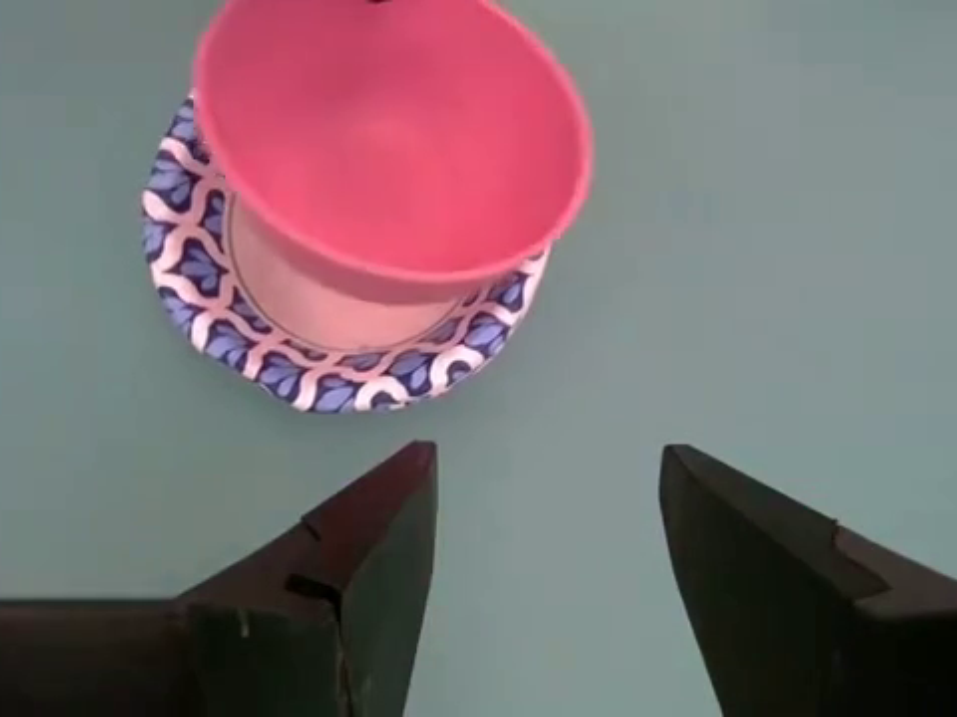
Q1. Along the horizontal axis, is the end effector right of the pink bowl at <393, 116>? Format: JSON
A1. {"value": true}

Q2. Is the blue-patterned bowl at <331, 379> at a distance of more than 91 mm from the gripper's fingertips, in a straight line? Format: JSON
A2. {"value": true}

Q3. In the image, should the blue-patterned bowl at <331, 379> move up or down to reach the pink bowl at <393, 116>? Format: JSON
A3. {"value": "up"}

